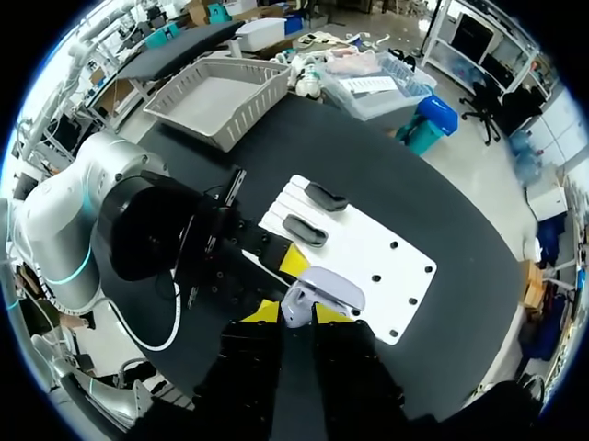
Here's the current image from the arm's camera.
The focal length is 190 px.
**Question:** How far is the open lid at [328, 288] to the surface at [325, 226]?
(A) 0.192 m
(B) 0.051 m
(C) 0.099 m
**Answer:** A

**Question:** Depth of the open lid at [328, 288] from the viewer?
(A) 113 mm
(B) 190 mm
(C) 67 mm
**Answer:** A

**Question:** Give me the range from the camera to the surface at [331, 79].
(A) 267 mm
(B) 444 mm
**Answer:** B

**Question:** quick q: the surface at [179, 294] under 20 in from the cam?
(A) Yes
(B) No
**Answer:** A

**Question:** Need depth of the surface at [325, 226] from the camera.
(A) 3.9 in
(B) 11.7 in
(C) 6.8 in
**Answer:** B

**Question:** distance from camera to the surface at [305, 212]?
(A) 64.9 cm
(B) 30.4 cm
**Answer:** B

